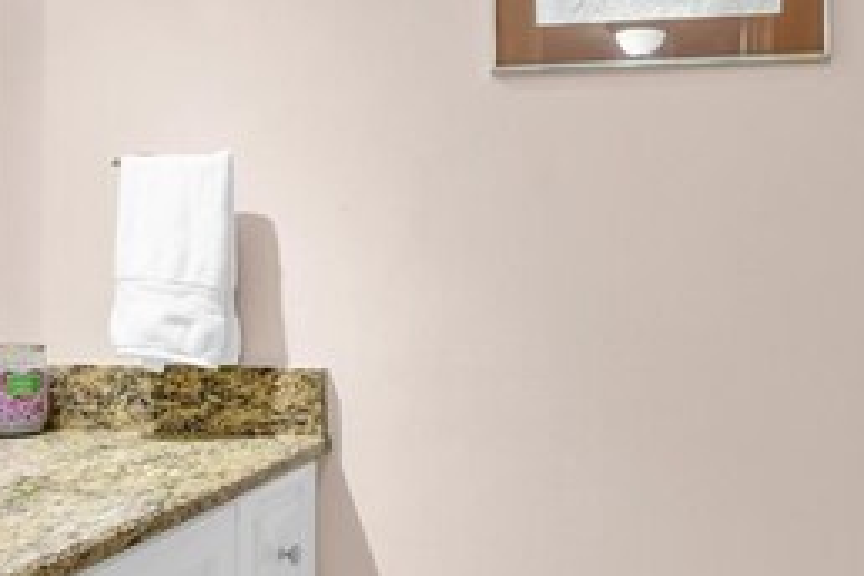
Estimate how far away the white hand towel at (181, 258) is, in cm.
162.3
